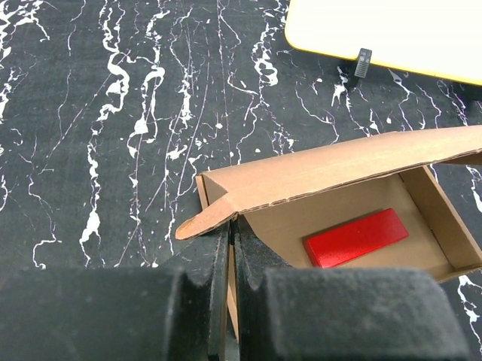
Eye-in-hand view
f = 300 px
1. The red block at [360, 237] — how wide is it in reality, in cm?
2.9
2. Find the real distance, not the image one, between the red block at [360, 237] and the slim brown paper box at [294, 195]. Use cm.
17.1
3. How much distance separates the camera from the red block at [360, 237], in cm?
24.9
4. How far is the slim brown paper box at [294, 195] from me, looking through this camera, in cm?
10.7
